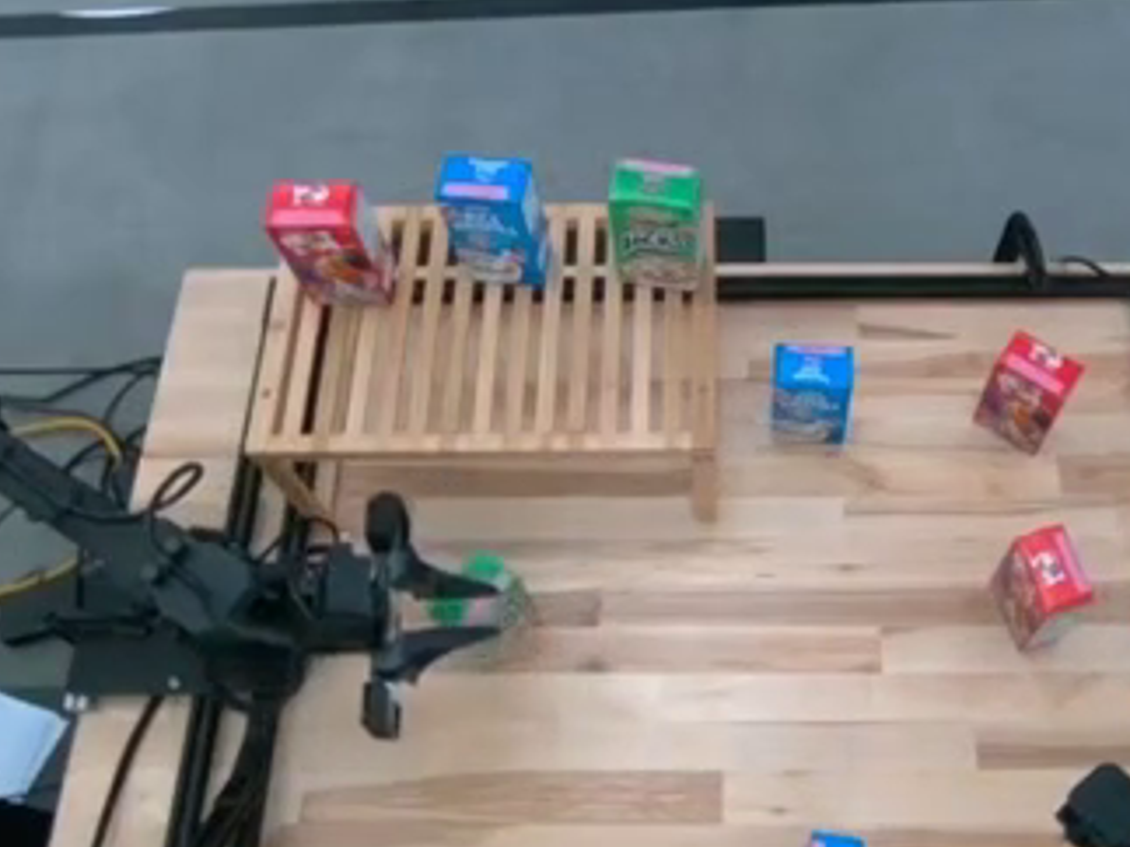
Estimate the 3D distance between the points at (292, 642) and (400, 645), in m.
0.083
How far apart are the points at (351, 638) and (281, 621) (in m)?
0.055
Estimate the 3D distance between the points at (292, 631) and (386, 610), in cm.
7.0
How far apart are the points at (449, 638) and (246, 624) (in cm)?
14.4
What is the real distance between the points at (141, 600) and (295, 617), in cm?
11.3
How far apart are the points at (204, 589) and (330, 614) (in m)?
0.083
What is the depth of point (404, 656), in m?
0.820
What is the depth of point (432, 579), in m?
0.860
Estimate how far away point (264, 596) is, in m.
0.791
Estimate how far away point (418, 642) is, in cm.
83.4
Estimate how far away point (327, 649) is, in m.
0.836
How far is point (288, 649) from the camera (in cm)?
83.2
